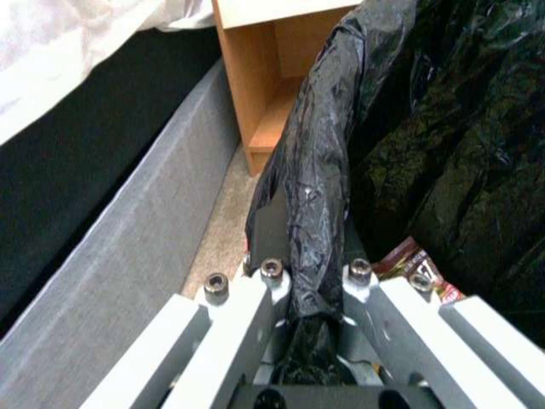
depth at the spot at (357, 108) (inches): 5
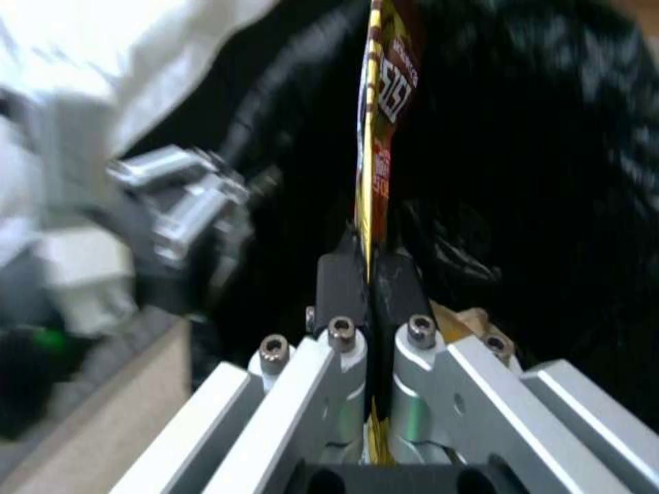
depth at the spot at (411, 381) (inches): 3
